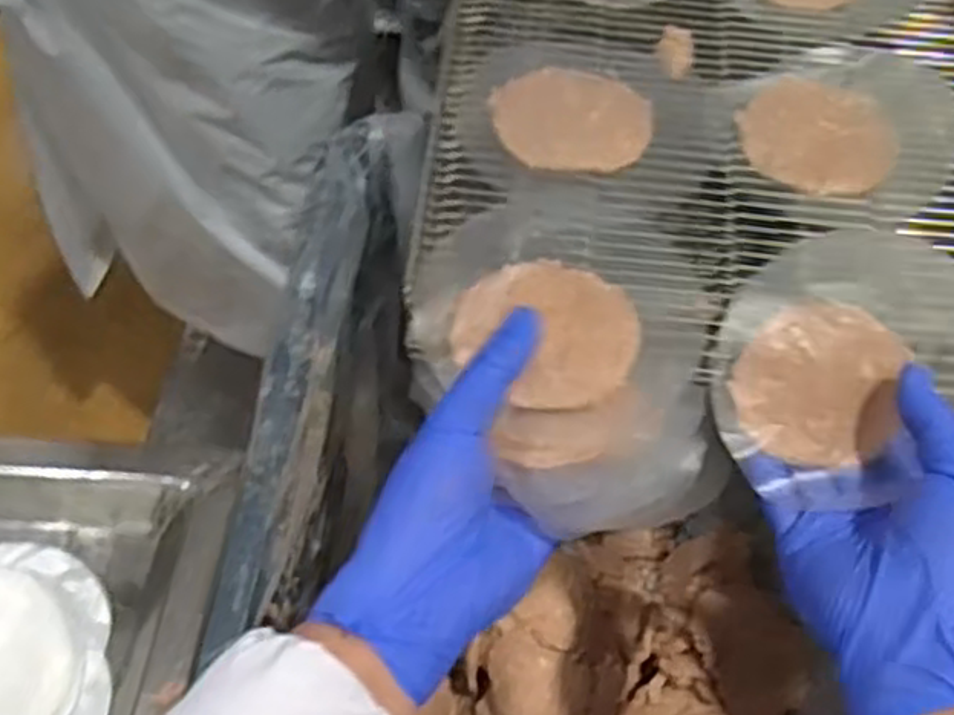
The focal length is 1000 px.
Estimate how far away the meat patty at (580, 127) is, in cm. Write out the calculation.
Endpoints: (488, 114), (653, 126)
Real span: about 8.0 cm
Span in pixels = sqrt((653 - 488)^2 + (126 - 114)^2) = 165 px
Depth = focal length * real span / span in pixels = 1000 * 8.0 / 165 = 48.5 cm
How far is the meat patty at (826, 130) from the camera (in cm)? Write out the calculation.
Endpoints: (737, 138), (897, 138)
Real span: about 7.7 cm
Span in pixels = 897 - 737 = 160 px
Depth = focal length * real span / span in pixels = 1000 * 7.7 / 160 = 48.1 cm
